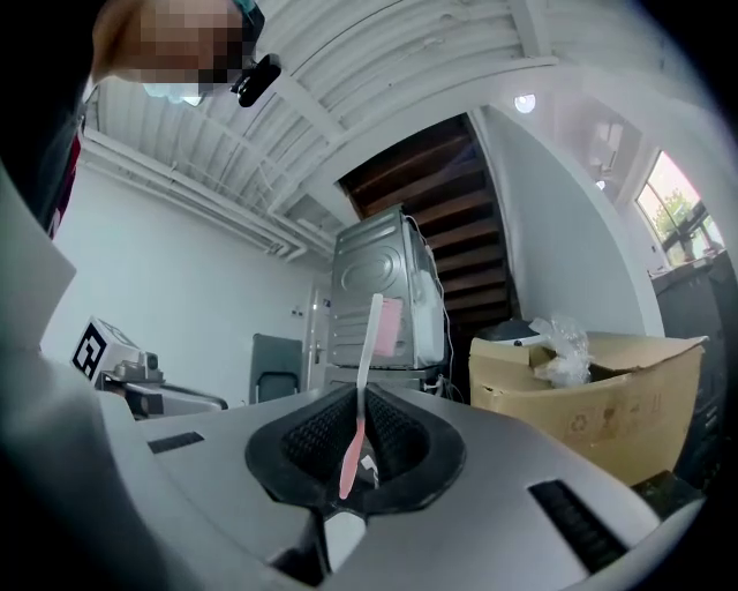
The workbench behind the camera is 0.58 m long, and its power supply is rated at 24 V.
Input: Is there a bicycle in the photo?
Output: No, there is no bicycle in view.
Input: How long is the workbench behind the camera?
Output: The workbench behind the camera is 0.58 m long.
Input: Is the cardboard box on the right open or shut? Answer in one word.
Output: Open
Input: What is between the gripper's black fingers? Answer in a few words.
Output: A pink and white toothbrush
Input: What depth does the camera see the spot at <488, 300> at?
Output: ~5.9 ft
Input: Checking: how far is the spot at <498, 300> from my camera right now?
Output: ~5.6 ft
